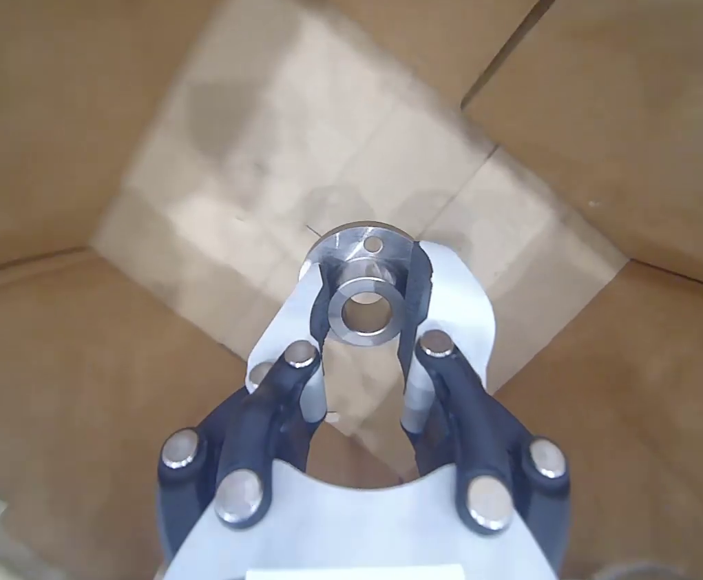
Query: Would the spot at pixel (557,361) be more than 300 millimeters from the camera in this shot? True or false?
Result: false
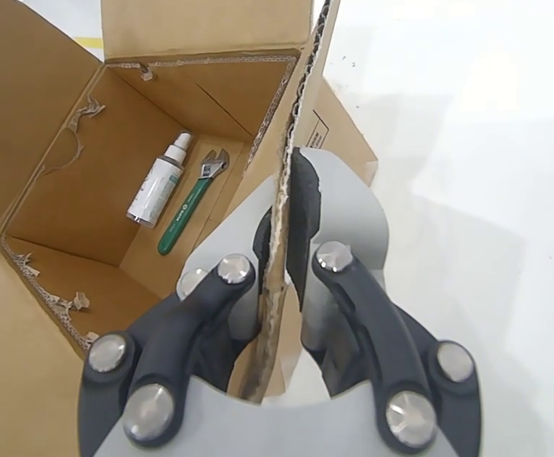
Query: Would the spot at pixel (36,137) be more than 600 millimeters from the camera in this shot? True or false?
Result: false
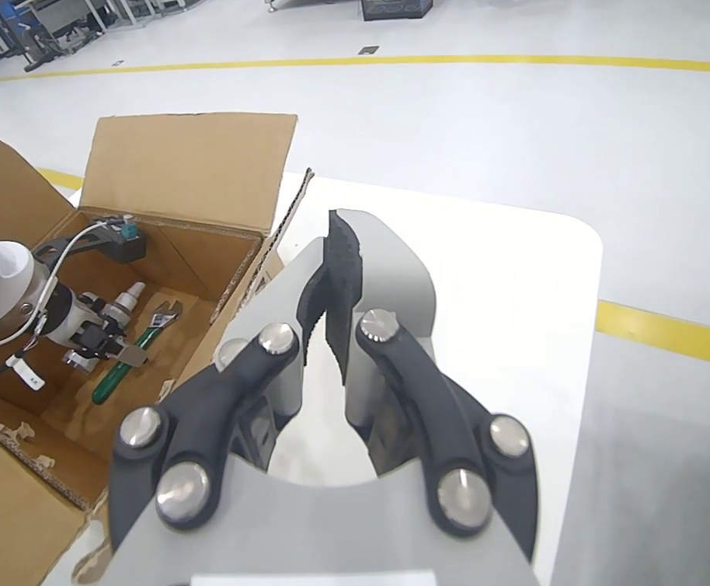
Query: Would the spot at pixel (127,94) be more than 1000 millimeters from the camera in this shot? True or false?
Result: true
